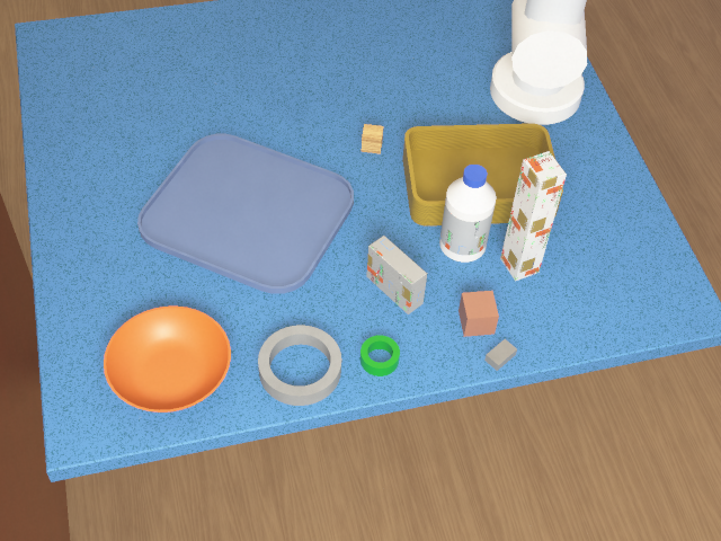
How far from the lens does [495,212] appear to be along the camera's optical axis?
4.735ft

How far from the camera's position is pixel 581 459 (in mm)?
2227

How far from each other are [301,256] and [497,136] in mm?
355

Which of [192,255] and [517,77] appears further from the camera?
[517,77]

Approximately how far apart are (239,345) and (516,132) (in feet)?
1.728

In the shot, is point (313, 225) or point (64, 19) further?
point (64, 19)

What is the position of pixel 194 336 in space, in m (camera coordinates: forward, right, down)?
(1.318, -0.209, 0.083)

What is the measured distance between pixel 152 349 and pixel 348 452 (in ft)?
3.218

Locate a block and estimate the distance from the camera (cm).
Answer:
[500, 354], 131.5 cm

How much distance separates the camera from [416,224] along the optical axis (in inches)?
57.36

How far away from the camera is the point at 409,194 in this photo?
146.6cm

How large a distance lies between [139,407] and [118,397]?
29 mm

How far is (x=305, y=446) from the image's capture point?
2226 millimetres

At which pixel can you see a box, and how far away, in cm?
(532, 214), 129.0 cm

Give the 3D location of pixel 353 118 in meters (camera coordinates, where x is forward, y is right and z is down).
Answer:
(1.579, -0.011, -0.231)

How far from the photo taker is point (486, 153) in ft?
5.054

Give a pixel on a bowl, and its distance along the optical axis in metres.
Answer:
(167,358), 1.307 metres

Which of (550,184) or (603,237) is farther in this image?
(603,237)

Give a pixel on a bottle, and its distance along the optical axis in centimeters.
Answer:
[468, 215], 134.2 centimeters

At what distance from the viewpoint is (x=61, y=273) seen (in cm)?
138.6

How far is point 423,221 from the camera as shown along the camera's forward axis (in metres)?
1.449
